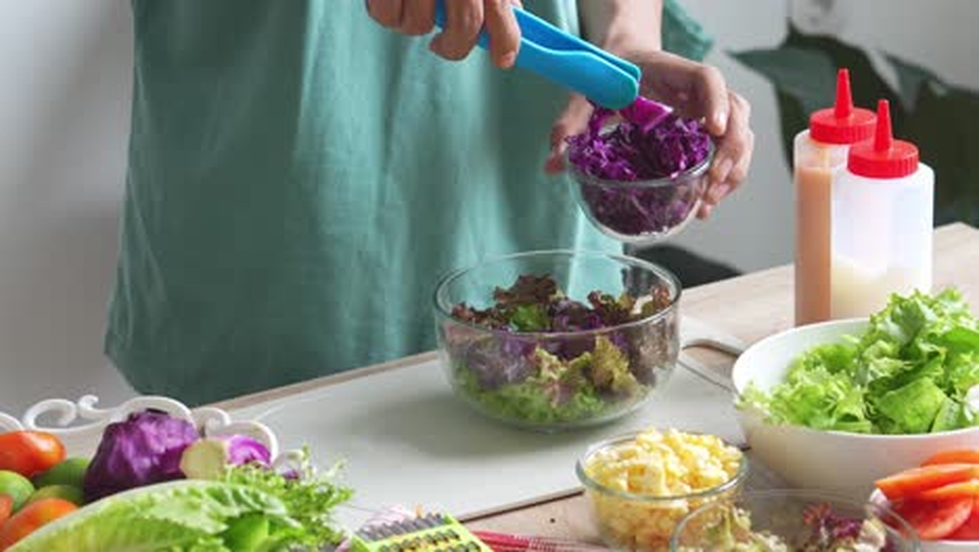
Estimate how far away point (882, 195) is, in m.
2.292
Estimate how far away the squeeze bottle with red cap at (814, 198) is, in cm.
232.4
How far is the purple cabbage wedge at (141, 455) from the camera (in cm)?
191.5
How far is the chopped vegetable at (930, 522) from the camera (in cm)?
191.9
